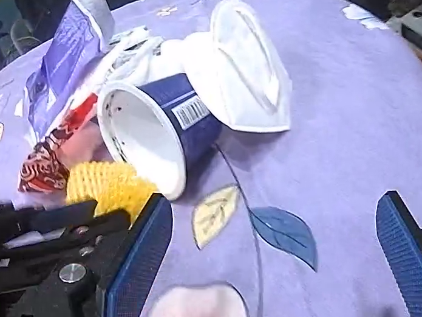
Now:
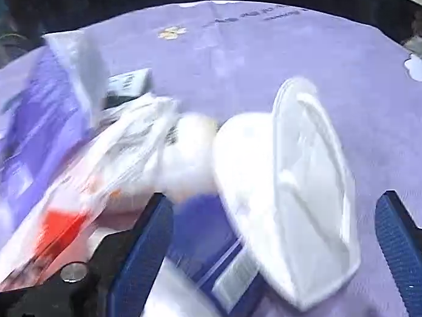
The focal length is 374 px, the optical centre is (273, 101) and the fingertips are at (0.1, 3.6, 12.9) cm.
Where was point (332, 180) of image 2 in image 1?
[262, 62]
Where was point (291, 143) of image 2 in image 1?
[227, 32]
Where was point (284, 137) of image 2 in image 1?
[221, 28]
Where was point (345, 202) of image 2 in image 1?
[273, 77]
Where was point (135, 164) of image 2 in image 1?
[132, 65]
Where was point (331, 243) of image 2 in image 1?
[262, 101]
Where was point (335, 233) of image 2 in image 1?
[264, 93]
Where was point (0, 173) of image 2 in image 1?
[30, 107]
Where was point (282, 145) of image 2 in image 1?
[220, 31]
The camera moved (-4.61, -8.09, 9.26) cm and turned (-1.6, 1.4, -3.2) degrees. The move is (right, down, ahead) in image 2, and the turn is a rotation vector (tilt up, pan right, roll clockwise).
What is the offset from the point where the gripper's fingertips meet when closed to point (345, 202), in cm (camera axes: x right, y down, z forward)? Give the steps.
Match in image 1: (273, 77)
Lens distortion: small
With the camera's turn undone = (273, 77) rotated by (1.6, -1.4, 3.2) degrees = (265, 66)
Parallax in y = 66 - 202 = -136 px
Pixels from centre = 66 - 101 = -35 px
Depth = (focal length × move down - pixels from centre × move ahead) / parallax = (374 × (-8.09) - (-35) × 9.26) / (-136) = (-3025.66 - (-324.1)) / (-136) = -2701.56 / (-136) = 19.9 cm
Right of the camera ≈ 3.9 cm
Down from the camera ≈ 5.6 cm
From the fingertips = (right, down, depth) - fingertips = (3.9, 5.6, 19.9) - (0.1, 3.6, 12.9) = (3.8, 2.0, 7.0) cm
Is that point where the fingertips would close? no
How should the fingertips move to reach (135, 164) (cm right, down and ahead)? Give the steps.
Match in image 1: (132, 65)
Lens distortion: significant, but it mostly cancels in the depth
With the camera's turn undone = (132, 65) rotated by (1.6, -1.4, 3.2) degrees = (124, 46)
Parallax in y = 46 - 164 = -118 px
Pixels from centre = 46 - 101 = -55 px
Depth = (focal length × move down - pixels from centre × move ahead) / parallax = (374 × (-8.09) - (-55) × 9.26) / (-118) = (-3025.66 - (-509.3)) / (-118) = -2516.36 / (-118) = 21.3 cm
Right of the camera ≈ -8.4 cm
Down from the camera ≈ 3.8 cm
From the fingertips = (right, down, depth) - fingertips = (-8.4, 3.8, 21.3) - (0.1, 3.6, 12.9) = (-8.5, 0.2, 8.4) cm
Is that point where the fingertips would close? no
